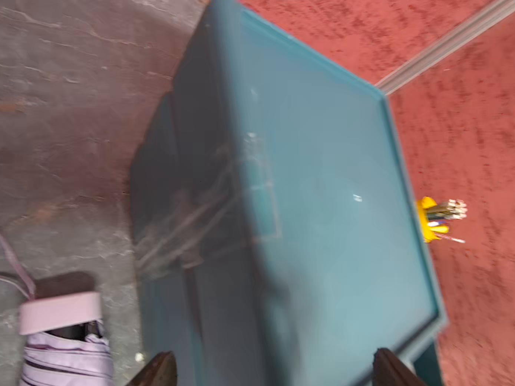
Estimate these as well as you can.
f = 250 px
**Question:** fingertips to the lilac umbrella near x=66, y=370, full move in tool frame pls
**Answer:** Left by 17 cm, down by 10 cm, forward by 7 cm

